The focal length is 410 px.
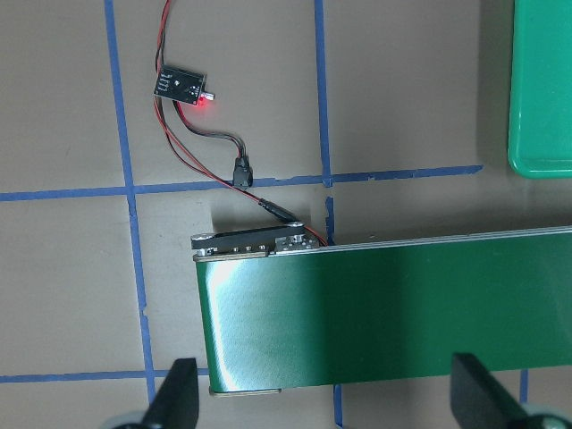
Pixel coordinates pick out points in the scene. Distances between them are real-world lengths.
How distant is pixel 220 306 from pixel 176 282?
0.104 metres

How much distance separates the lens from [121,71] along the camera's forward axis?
0.486 meters

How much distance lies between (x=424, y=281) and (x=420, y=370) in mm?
100

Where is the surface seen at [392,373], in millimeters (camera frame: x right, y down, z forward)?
(114, 171, 451)

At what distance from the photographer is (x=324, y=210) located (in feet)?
1.657

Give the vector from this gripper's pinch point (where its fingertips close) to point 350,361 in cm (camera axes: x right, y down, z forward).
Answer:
(5.5, 10.0, 28.9)

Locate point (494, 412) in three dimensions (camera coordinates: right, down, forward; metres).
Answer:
(0.056, 0.054, 0.113)

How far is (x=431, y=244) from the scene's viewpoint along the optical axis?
431 mm

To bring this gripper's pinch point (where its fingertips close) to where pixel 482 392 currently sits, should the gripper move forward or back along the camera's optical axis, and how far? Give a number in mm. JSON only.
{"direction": "back", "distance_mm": 40}

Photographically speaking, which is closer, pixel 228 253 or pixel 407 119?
pixel 228 253

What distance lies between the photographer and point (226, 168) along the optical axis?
1.640 ft

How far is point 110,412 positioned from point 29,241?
0.805 feet

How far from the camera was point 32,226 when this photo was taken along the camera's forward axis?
513 mm

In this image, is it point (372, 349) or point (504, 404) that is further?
point (372, 349)

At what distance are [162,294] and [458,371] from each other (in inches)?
17.49

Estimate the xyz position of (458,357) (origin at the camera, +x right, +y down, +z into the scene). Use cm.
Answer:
(5.7, 4.8, 13.9)

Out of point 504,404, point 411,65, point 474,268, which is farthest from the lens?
point 411,65

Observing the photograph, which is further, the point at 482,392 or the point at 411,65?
the point at 411,65

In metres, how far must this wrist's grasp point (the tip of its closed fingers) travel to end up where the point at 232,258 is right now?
0.285

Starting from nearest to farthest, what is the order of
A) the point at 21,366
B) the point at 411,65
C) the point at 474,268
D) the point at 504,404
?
the point at 504,404
the point at 474,268
the point at 411,65
the point at 21,366

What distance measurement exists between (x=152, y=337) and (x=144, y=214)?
0.158 meters

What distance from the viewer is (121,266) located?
519 mm

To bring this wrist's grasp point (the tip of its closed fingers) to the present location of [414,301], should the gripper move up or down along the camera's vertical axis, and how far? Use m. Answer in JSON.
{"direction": "down", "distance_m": 0.033}

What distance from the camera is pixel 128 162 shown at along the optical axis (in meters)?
0.500

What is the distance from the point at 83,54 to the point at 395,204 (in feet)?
1.341

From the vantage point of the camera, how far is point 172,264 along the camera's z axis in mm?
517

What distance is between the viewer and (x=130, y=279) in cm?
52.1
